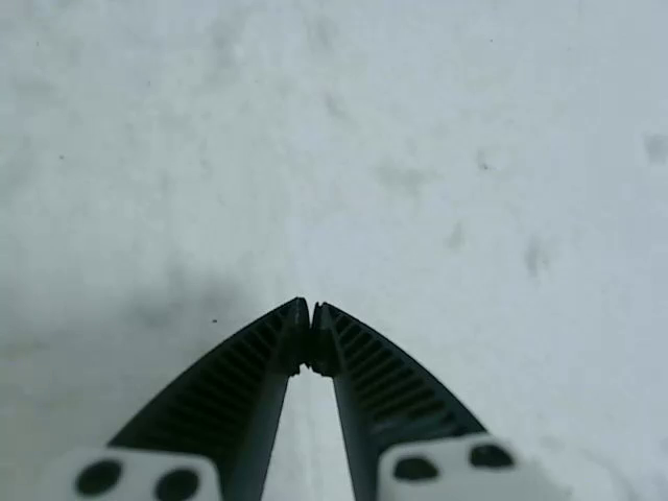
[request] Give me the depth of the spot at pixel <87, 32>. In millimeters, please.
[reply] Somewhere near 127 mm.
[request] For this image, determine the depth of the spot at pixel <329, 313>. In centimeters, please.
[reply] The camera is 11.5 cm from the spot at pixel <329, 313>.
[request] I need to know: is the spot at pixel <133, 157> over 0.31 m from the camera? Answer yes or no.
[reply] no
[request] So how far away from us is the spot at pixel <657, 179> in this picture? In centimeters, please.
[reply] Around 18.6 cm.
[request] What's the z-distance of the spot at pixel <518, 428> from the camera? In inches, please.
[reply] Its depth is about 6.0 in.
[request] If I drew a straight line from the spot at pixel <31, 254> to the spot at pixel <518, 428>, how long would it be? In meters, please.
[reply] Somewhere around 0.149 m.
